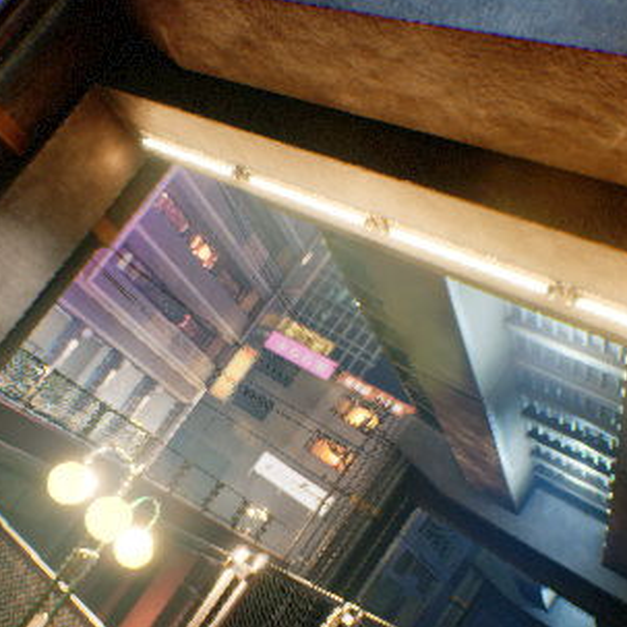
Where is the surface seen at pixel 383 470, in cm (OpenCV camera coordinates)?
(300, 696, 2803)

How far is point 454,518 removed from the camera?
1056 inches

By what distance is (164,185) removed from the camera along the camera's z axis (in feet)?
94.8

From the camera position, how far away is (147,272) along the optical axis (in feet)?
105

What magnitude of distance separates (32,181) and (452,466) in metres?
20.8

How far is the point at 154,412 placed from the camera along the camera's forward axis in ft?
117

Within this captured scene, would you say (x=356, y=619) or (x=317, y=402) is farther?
(x=317, y=402)

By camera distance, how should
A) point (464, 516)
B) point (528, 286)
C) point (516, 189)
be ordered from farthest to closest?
point (464, 516) > point (528, 286) > point (516, 189)

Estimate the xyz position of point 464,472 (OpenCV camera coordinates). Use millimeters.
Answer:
(5655, 6153, 24566)

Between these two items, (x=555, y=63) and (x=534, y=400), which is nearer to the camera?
(x=555, y=63)

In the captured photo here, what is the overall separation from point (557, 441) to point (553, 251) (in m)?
15.4

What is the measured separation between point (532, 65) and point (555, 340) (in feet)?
32.2

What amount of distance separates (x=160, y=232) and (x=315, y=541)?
2108 centimetres

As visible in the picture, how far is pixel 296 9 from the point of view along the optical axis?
24.3 feet

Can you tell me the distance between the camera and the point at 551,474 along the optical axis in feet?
76.7

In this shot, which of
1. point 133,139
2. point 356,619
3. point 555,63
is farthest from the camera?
point 133,139

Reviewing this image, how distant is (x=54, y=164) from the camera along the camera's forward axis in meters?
10.6

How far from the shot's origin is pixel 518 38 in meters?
5.95

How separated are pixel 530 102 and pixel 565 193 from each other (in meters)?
0.93

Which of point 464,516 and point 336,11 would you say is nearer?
point 336,11

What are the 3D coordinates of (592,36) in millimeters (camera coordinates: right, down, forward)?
(2156, -2083, 5667)

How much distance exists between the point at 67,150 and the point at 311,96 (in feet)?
14.3

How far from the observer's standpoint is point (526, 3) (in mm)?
6126
